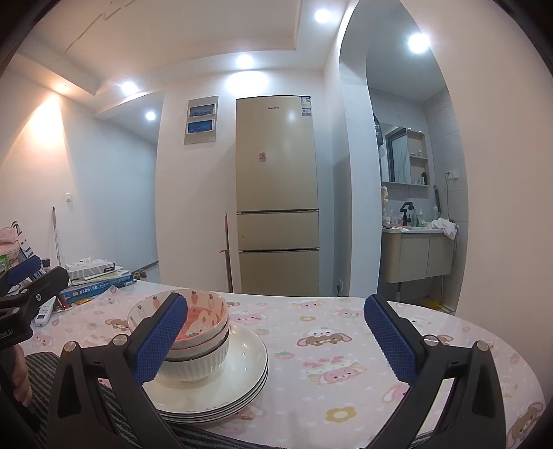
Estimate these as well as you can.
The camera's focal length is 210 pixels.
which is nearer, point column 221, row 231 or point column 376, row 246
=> point column 376, row 246
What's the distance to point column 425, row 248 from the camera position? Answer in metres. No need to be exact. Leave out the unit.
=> 1.4
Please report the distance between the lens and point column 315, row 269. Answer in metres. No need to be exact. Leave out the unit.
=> 1.4
